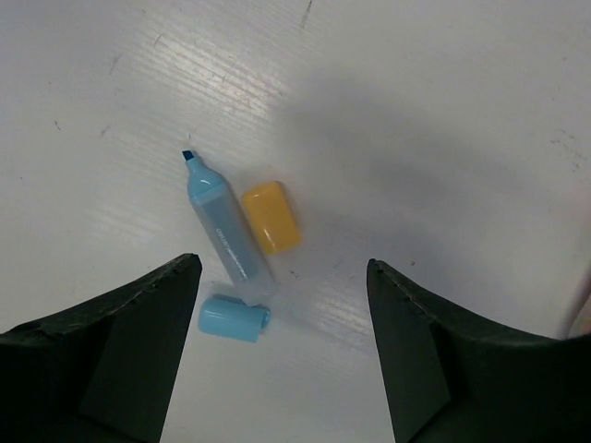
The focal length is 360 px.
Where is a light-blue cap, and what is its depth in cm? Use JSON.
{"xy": [224, 316], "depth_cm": 22.7}
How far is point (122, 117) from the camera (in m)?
0.21
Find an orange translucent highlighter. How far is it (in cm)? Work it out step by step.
Location: (273, 226)
Opposite edges: (258, 184), (283, 250)
Apparent size = sqrt((283 - 258)^2 + (250 - 184)^2) = 71 px
Actual size ≈ 4.1 cm
Depth = focal length * actual size / apparent size = 360 * 4.1 / 71 = 20.8 cm
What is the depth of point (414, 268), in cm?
23.7
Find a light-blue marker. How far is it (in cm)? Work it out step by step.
Location: (214, 203)
Opposite edges: (186, 150), (265, 300)
Apparent size = sqrt((265 - 186)^2 + (300 - 150)^2) = 170 px
Actual size ≈ 10.4 cm
Depth = focal length * actual size / apparent size = 360 * 10.4 / 170 = 22.0 cm
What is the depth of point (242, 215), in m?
0.22
